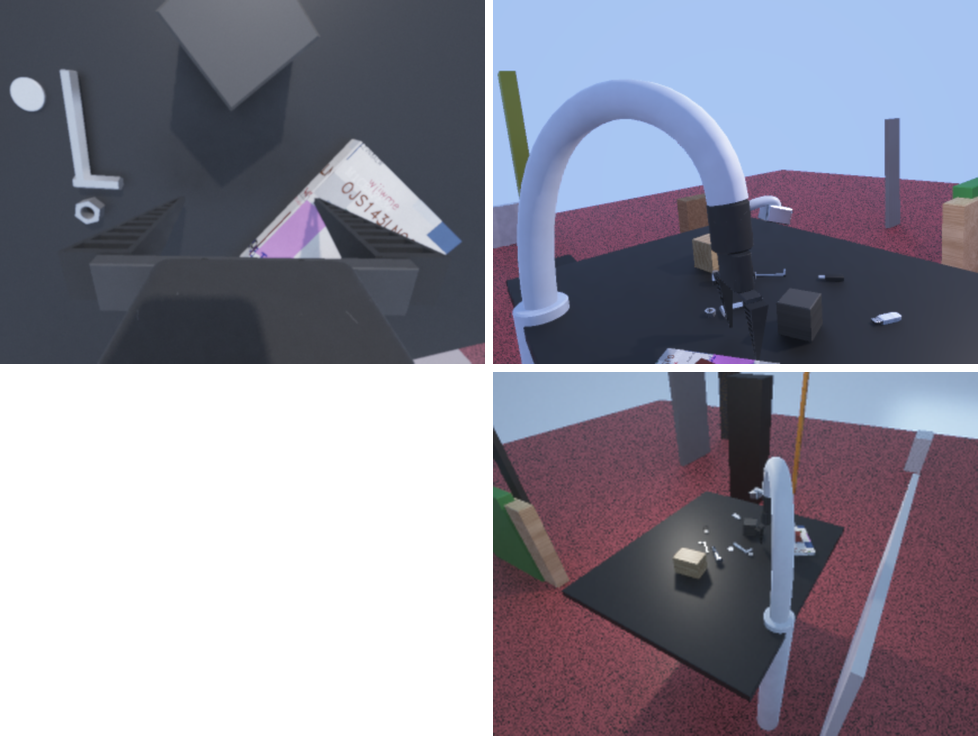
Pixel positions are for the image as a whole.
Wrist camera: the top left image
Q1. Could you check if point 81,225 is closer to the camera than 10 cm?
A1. No

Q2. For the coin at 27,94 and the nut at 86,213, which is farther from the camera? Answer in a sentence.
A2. Of the coin at 27,94 and the nut at 86,213, the one farther from the camera is the nut.

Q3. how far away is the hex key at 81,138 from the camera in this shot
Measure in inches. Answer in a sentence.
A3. From where the picture was taken, the hex key at 81,138 is about 6.2 in away.

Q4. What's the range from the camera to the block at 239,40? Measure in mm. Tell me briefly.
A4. The block at 239,40 is at a depth of 105 mm.

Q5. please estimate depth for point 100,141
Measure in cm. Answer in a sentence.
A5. The estimated depth of point 100,141 from the camera is 16.6 cm.

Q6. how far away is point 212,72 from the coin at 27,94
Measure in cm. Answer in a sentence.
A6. The segment joining the coin at 27,94 and point 212,72 has a length of 13.2 cm.

